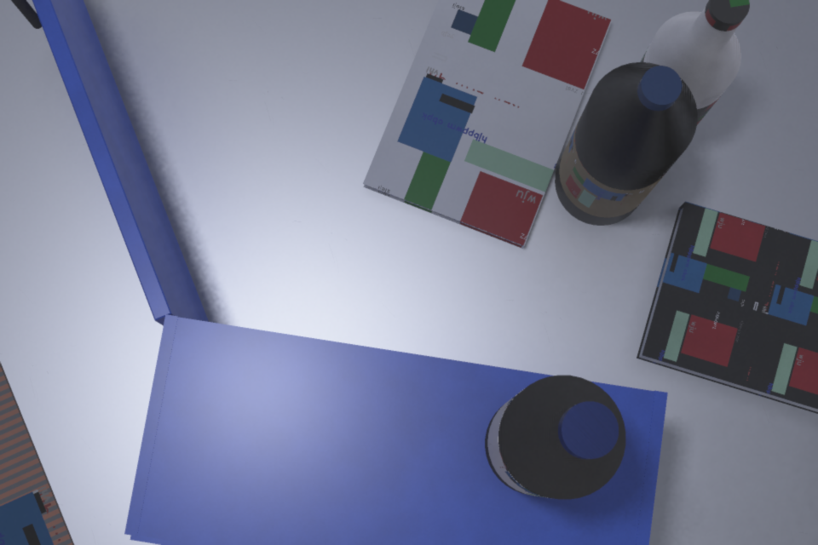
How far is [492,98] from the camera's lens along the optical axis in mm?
1245

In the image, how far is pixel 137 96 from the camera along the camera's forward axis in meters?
1.26

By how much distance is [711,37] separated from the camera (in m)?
0.99

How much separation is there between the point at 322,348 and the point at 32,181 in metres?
0.43

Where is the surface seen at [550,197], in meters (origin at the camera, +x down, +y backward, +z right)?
(-0.074, -1.245, 0.138)

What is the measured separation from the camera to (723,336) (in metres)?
1.19

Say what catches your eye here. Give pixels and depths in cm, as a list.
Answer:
- book [487, 111]: 124.3 cm

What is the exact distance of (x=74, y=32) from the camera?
3.584 feet

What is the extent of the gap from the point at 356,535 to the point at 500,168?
1.401ft

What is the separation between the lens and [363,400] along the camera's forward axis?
3.188 ft

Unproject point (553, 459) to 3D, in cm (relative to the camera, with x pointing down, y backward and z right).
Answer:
(10.8, -73.6, 8.3)

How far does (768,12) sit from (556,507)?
1.944 feet

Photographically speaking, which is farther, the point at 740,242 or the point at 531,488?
the point at 740,242

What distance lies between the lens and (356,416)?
97.0cm

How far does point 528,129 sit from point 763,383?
328 mm

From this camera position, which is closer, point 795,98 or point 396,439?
point 396,439

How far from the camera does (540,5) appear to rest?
1260 millimetres

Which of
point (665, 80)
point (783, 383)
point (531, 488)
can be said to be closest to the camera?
point (531, 488)
